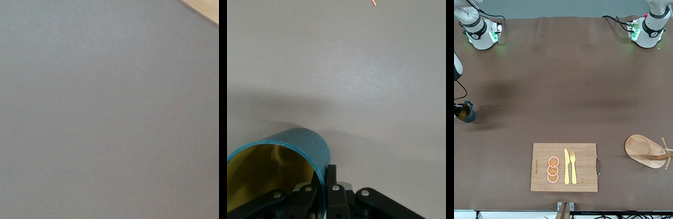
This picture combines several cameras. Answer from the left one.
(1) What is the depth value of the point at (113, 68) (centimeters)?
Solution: 60.9 cm
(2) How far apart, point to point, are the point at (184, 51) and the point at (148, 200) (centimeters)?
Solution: 23.8 cm
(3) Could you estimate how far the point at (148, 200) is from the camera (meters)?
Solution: 0.628 m
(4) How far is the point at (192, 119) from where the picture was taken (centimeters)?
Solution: 59.5 cm
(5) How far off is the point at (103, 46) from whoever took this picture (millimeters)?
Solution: 608 mm
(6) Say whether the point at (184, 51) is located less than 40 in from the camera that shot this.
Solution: yes
